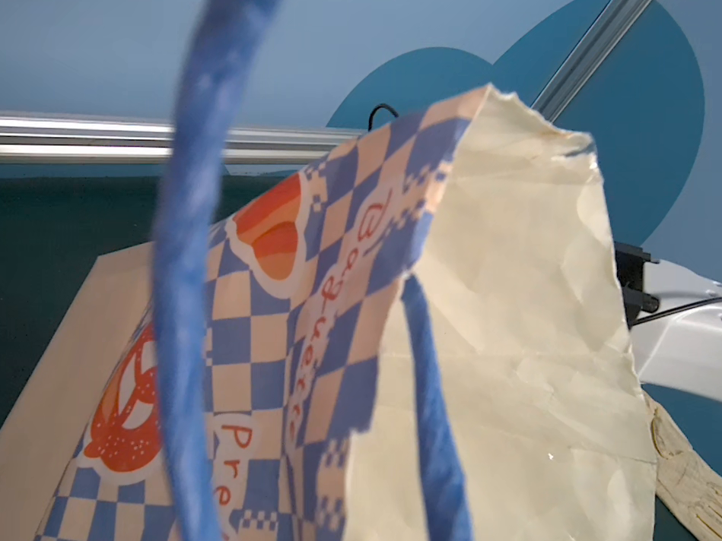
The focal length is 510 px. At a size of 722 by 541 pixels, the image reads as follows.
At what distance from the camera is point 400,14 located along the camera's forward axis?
0.60m

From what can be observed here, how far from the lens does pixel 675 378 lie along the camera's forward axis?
294 mm

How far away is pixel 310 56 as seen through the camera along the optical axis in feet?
1.89

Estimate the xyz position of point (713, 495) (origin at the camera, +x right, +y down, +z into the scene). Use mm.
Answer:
(442, 270, 670)

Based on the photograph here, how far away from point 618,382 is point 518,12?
589 millimetres

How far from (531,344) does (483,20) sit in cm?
55.6

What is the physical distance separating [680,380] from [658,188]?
54.7cm

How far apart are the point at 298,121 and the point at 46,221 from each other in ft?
1.01

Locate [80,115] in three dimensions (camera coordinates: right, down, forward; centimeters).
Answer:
(-26.7, -13.5, 47.1)

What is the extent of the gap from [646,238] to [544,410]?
2.149ft

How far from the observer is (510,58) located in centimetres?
74.5

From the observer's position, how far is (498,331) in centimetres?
20.7

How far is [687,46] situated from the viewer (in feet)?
2.37

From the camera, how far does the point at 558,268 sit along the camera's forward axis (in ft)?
0.64

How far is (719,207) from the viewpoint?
0.71 meters

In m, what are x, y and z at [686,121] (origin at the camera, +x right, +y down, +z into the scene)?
(0.422, -0.178, 0.731)

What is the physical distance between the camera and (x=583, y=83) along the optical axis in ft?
2.64

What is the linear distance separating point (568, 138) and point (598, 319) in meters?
0.07
